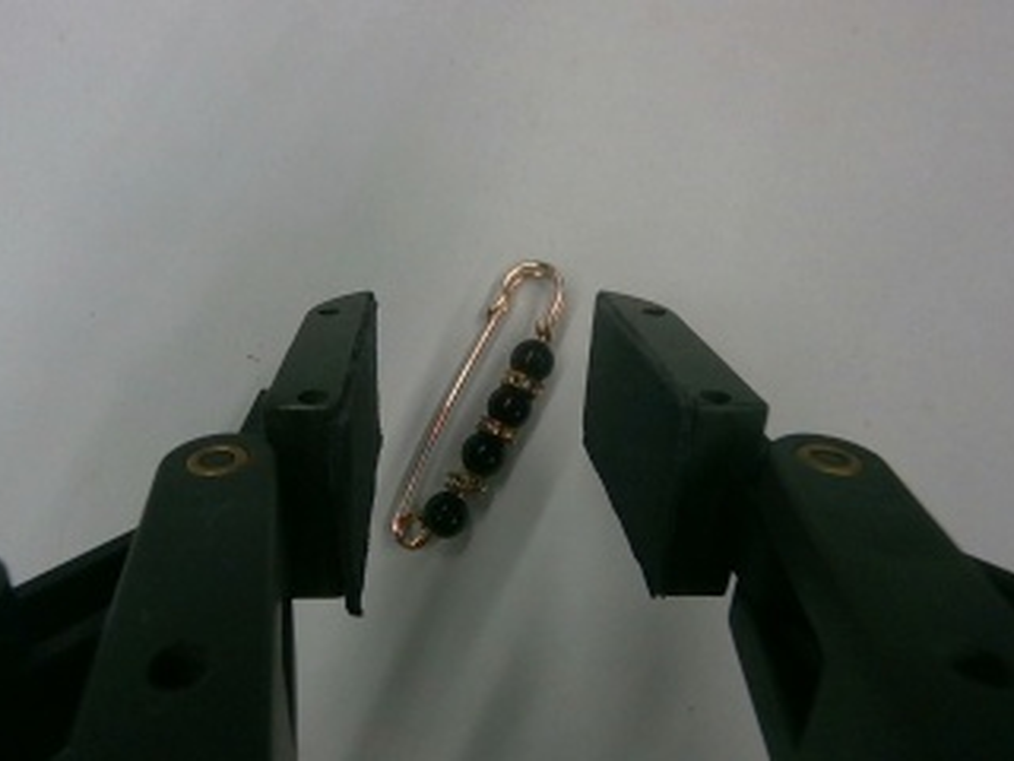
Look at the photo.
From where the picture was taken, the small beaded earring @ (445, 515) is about 0.12 metres away.
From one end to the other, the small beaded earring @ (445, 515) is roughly 0.06 metres.
